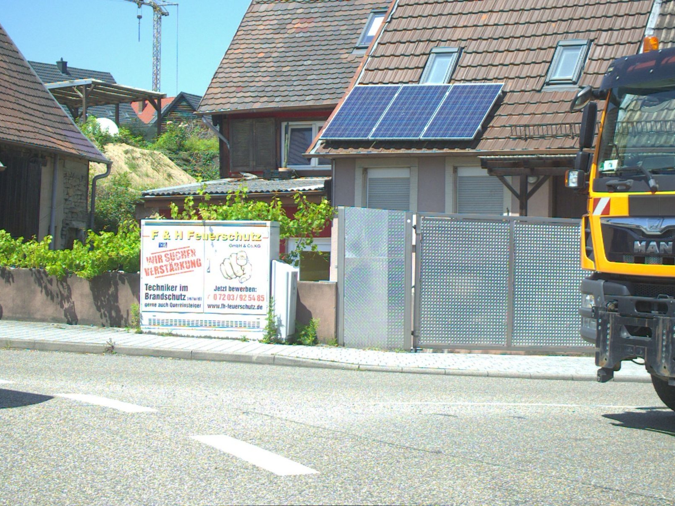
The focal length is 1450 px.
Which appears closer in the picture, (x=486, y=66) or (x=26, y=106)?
(x=486, y=66)

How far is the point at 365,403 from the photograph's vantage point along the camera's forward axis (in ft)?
42.5

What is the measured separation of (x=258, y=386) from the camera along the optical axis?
46.8 ft

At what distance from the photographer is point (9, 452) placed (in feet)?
30.5

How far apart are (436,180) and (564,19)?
3.86m

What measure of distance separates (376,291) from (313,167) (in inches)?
441

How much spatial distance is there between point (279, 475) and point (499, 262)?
11.5 metres

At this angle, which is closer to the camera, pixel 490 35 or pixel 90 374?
pixel 90 374

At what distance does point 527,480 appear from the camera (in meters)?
8.61

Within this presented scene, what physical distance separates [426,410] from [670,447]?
251 cm

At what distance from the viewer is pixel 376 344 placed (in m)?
19.5

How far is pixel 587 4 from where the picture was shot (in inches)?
1026

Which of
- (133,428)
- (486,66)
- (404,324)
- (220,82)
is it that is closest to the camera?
(133,428)

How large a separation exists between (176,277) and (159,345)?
1.52 metres

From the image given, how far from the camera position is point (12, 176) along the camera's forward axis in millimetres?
28821

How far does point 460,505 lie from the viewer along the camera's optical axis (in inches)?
305

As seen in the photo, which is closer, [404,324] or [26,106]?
[404,324]

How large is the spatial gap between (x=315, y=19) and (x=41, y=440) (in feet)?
74.9

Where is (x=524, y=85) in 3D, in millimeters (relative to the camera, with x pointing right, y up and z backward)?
(3281, 2930, -25467)

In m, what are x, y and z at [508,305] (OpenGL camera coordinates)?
(2.33, -0.72, -19.76)

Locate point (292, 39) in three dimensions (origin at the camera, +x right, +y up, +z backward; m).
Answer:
(-0.98, 4.65, -31.59)

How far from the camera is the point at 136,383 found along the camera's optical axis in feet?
46.5

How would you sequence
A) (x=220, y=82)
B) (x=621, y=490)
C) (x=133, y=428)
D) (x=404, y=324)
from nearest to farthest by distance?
(x=621, y=490)
(x=133, y=428)
(x=404, y=324)
(x=220, y=82)
